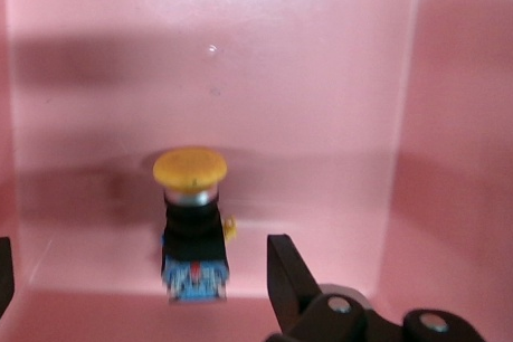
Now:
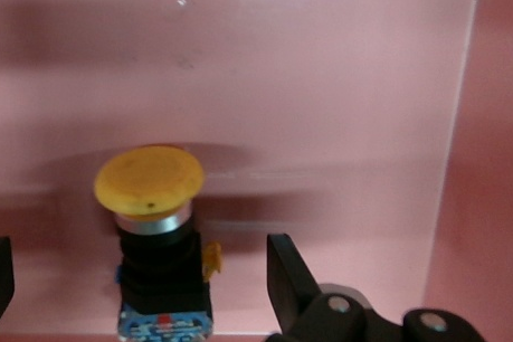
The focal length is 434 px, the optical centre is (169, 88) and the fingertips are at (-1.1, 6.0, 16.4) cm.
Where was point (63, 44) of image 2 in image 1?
[132, 75]
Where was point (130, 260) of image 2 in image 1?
[173, 224]
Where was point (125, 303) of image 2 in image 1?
[168, 255]
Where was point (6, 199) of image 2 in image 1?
[83, 181]
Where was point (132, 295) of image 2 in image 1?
[173, 250]
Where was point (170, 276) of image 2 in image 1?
[200, 237]
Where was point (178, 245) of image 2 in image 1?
[208, 215]
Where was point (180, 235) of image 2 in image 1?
[209, 208]
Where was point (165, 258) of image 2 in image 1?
[198, 224]
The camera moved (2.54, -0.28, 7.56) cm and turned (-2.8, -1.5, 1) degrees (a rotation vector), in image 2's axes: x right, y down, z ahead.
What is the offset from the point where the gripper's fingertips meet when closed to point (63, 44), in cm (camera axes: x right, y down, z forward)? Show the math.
In image 1: (132, 75)
Lens distortion: small
With the camera's turn undone = (132, 75) rotated by (2.8, 1.5, -1) degrees = (143, 54)
Disparity in x = 143 - 63 = 80 px
Pixels from centre = 143 - 169 = -26 px
Depth = (focal length * move right - pixels from centre * move ahead) / disparity = (434 * 2.54 - (-26) * 7.56) / 80 = (1102.36 - (-196.56)) / 80 = 1298.92 / 80 = 16.2 cm
Right of the camera = (x - centre x) * depth / focal length = (63 - 169) * 16.2 / 434 = -4.0 cm
Down from the camera = (y - centre y) * depth / focal length = (44 - 88) * 16.2 / 434 = -1.6 cm
Offset = (right, down, depth) - fingertips = (-4.0, -1.6, 16.2) - (-1.1, 6.0, 16.4) = (-2.9, -7.6, -0.2) cm
Would the fingertips close on that exact spot? no
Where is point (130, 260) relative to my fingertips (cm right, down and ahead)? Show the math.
In image 1: (173, 224)
Lens distortion: small
With the camera's turn undone = (173, 224) rotated by (2.8, 1.5, -1) degrees = (186, 201)
Disparity in y = 201 - 260 = -59 px
Pixels from centre = 201 - 88 = 113 px
Depth = (focal length * move down - pixels from centre * move ahead) / disparity = (434 * (-0.28) - 113 * 7.56) / (-59) = (-121.52 - 854.28) / (-59) = -975.8 / (-59) = 16.5 cm
Right of the camera = (x - centre x) * depth / focal length = (130 - 169) * 16.5 / 434 = -1.5 cm
Down from the camera = (y - centre y) * depth / focal length = (260 - 88) * 16.5 / 434 = 6.5 cm
Offset = (right, down, depth) - fingertips = (-1.5, 6.5, 16.5) - (-1.1, 6.0, 16.4) = (-0.4, 0.5, 0.1) cm
Would the fingertips close on that exact spot? yes
